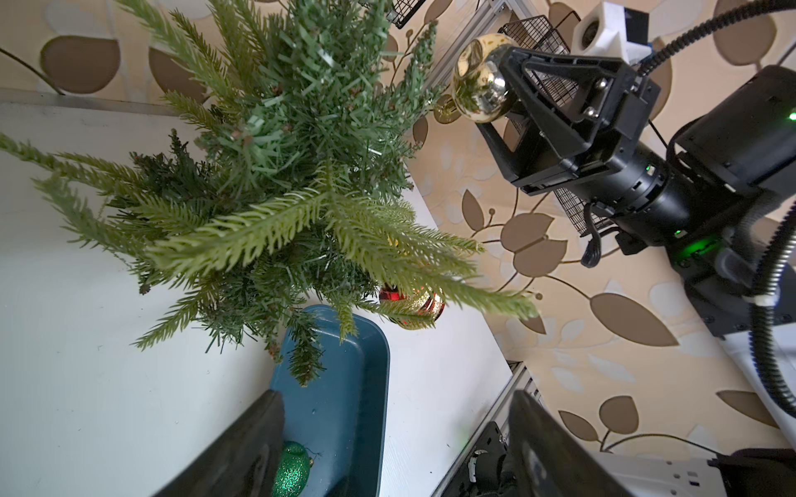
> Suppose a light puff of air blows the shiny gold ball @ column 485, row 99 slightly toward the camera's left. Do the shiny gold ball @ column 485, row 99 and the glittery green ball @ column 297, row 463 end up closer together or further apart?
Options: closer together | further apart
closer together
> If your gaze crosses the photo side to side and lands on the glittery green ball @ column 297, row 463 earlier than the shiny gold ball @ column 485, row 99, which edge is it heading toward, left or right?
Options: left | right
right
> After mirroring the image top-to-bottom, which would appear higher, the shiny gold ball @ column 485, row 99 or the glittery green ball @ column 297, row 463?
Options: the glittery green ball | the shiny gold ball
the glittery green ball
